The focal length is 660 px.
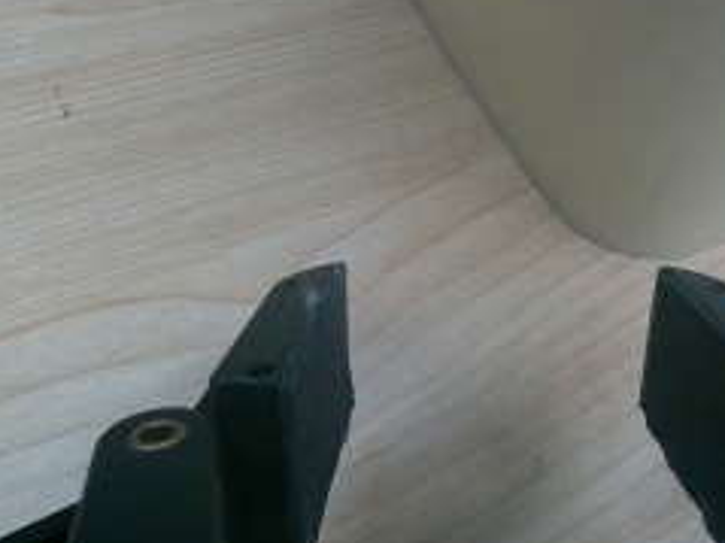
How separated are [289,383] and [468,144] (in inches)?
4.13

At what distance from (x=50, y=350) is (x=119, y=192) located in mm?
40

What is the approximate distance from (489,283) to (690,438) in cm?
6.2

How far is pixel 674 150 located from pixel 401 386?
6.8 centimetres

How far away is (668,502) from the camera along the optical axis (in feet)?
0.378

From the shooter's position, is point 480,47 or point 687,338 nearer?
point 687,338

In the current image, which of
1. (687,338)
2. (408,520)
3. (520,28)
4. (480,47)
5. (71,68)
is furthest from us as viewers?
(71,68)

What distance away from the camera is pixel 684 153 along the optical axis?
114mm

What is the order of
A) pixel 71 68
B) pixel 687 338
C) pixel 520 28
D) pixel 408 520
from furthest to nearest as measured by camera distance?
pixel 71 68 → pixel 520 28 → pixel 408 520 → pixel 687 338

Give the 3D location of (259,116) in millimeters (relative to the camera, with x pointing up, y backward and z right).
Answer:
(38, -170, -25)

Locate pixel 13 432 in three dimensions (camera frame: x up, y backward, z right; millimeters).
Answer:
(-30, -130, -65)

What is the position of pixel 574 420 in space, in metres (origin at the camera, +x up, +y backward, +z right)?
(-0.029, -0.125, 0.042)

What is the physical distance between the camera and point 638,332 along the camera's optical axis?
13.4 cm

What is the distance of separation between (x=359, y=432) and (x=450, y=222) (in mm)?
53

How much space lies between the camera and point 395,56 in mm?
181

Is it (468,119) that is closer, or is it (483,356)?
(483,356)

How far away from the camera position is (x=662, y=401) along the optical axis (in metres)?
0.094

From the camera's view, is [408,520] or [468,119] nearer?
[408,520]

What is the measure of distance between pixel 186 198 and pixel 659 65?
105mm

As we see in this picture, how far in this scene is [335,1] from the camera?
194 mm

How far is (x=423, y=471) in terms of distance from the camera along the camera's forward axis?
12.1 centimetres

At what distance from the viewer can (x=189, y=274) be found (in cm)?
14.7

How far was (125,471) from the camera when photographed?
0.066 meters
